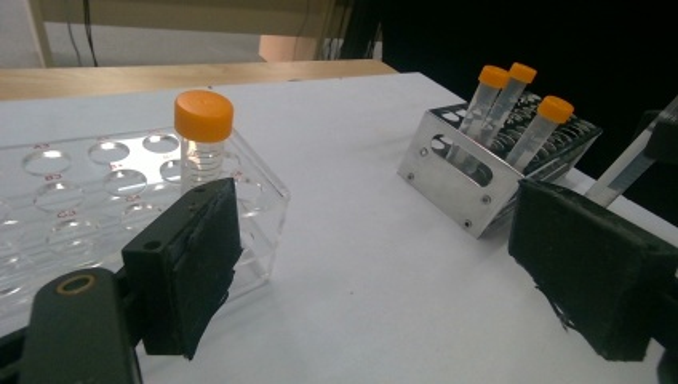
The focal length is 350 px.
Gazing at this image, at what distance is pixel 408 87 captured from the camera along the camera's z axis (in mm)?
563

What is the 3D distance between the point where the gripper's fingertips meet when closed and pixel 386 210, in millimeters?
198

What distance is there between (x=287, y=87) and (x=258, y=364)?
344mm

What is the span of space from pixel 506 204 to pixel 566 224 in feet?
0.741

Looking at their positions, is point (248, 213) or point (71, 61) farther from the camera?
point (71, 61)

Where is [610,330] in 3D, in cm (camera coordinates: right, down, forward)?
(5.3, 2.7, 6.7)

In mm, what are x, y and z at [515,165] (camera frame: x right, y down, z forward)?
(141, -21, 276)

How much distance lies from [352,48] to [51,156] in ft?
4.903

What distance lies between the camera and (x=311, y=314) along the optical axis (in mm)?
211

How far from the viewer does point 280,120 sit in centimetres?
37.5

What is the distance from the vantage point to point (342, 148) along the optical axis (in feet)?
1.206

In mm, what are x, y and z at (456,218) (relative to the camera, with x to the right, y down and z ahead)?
(108, 24, 318)

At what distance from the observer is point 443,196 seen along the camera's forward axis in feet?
1.057

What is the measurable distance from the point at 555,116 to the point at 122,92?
1.332ft

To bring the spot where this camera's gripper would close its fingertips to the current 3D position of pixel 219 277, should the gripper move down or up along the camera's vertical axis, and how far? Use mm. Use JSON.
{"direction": "down", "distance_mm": 18}

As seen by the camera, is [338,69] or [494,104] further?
[338,69]

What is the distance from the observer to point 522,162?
27.4 cm

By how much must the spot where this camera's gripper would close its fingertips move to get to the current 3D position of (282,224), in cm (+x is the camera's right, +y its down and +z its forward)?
(-4.0, 1.6, 7.5)

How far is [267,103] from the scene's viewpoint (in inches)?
15.54

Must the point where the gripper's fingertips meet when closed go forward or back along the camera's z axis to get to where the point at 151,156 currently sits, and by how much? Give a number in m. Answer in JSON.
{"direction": "forward", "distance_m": 0.064}

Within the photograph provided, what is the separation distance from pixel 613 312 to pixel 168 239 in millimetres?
86

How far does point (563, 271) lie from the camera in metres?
0.079

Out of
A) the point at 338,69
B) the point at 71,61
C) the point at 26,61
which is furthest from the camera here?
the point at 26,61

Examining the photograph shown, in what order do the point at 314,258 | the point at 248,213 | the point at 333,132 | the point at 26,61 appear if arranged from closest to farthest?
the point at 248,213 → the point at 314,258 → the point at 333,132 → the point at 26,61

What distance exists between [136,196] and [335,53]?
1.831 meters

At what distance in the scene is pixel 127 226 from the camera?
135 mm

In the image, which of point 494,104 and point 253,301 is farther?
point 494,104
